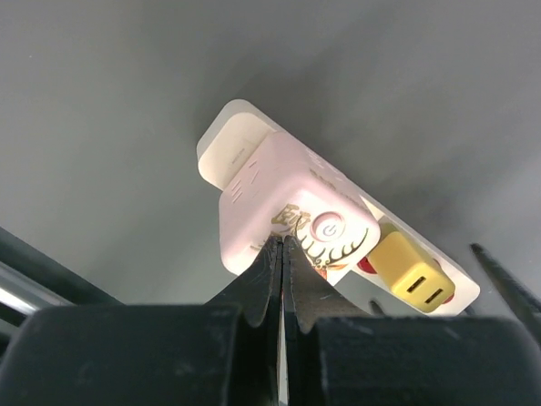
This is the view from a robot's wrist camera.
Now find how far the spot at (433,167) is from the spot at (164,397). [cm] approx. 25.9 cm
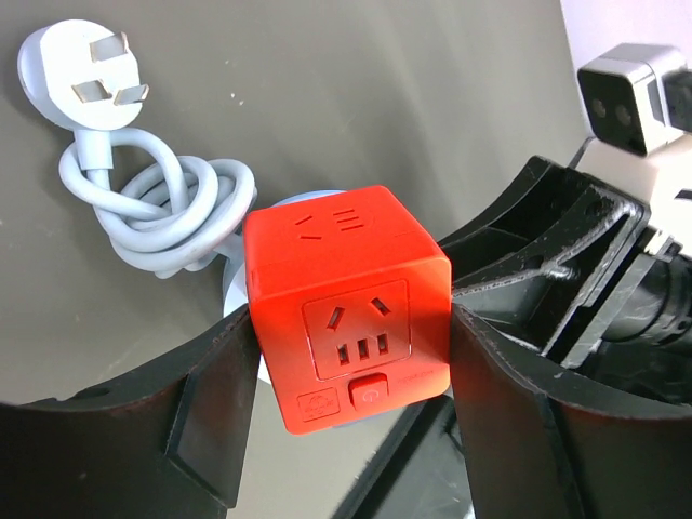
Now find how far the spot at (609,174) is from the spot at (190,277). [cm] approx. 20.7 cm
